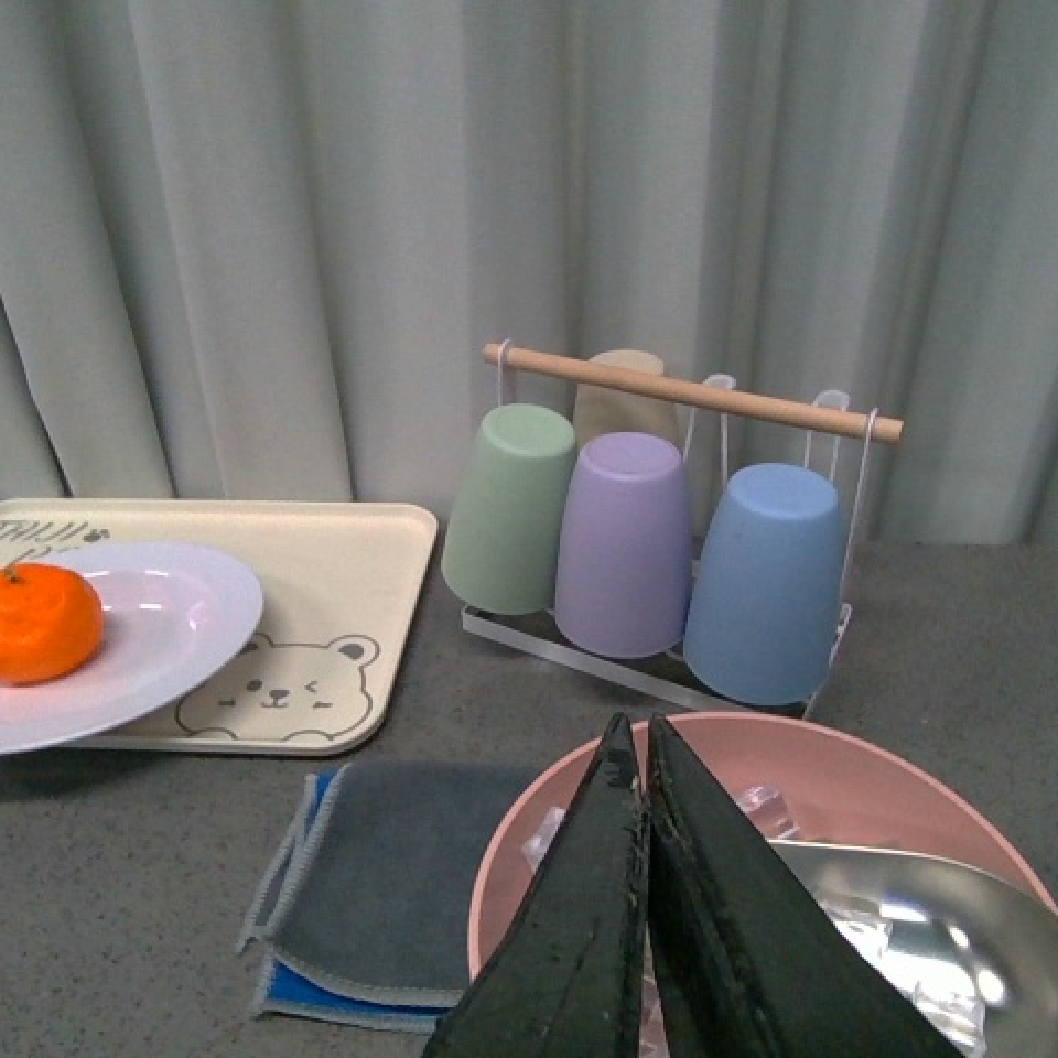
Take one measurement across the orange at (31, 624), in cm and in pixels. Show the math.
True size ≈ 7.3 cm
Opposite edges: (4, 570), (58, 678)
Apparent size = √((58 − 4)² + (678 − 570)²) = 121 px
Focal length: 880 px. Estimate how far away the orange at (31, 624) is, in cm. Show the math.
Distance = focal length × true size ÷ apparent size = 880 × 7.3 ÷ 121 = 53.1 cm
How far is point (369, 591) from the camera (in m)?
0.624
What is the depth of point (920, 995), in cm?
28.0
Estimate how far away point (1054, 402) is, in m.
0.630
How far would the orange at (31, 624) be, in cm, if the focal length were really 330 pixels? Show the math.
Distance = focal length × true size ÷ apparent size = 330 × 7.3 ÷ 121 = 19.9 cm
